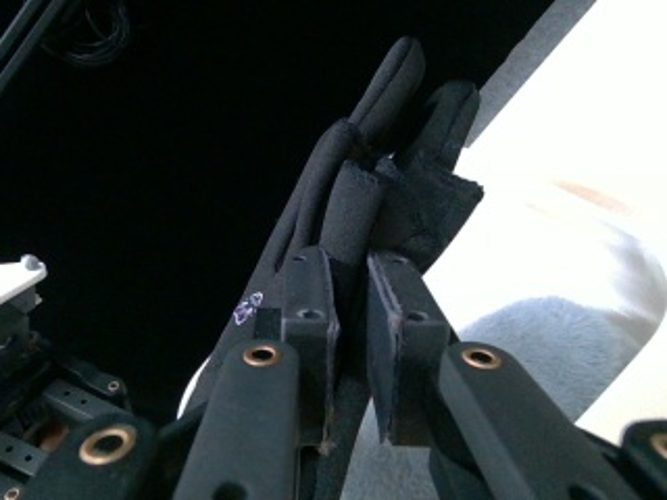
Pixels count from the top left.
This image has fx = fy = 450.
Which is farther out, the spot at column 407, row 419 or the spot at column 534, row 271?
The spot at column 534, row 271

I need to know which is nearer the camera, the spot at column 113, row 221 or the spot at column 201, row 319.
The spot at column 113, row 221

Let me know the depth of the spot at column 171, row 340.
1039 mm

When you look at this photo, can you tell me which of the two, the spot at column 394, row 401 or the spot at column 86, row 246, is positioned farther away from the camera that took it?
The spot at column 86, row 246

